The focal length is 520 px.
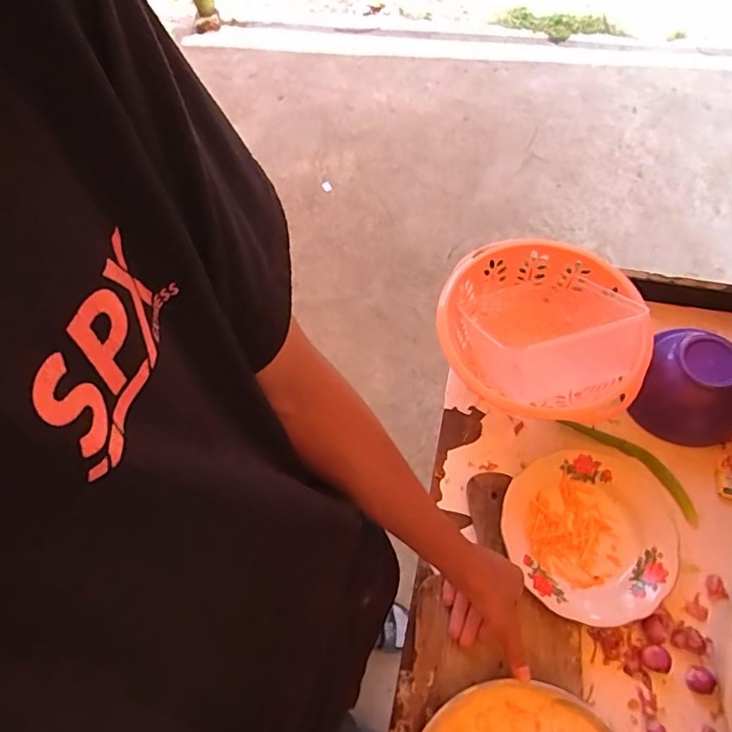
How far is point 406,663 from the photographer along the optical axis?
54.6 cm

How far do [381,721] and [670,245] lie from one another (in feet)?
5.11

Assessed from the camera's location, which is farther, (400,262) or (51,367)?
(400,262)

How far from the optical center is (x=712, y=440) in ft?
2.05

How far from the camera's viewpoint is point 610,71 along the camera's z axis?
192.0cm

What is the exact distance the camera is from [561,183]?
178.4 centimetres

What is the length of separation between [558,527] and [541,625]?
0.10 metres

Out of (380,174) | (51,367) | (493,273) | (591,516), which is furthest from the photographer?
(380,174)

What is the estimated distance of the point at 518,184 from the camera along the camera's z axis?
5.989ft

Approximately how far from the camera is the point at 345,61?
6.579ft

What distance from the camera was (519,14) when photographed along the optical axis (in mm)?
2196

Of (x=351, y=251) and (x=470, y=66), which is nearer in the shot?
(x=351, y=251)

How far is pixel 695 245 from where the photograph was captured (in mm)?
1586

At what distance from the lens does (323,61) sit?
203.5 cm

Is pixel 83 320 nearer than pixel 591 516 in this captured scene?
Yes

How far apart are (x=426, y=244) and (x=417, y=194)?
21.9cm

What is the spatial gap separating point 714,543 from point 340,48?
240.7 centimetres

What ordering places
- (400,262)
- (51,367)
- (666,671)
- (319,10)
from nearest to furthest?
(51,367), (666,671), (400,262), (319,10)

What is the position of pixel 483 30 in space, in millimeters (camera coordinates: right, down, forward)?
(505, -1436, 2221)

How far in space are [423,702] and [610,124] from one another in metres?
2.03

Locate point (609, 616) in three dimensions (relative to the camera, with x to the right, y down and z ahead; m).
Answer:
(0.247, 0.255, 0.528)

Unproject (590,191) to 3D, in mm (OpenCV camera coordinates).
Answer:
(761, -592, 1755)

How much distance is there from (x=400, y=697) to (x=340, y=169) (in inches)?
65.47
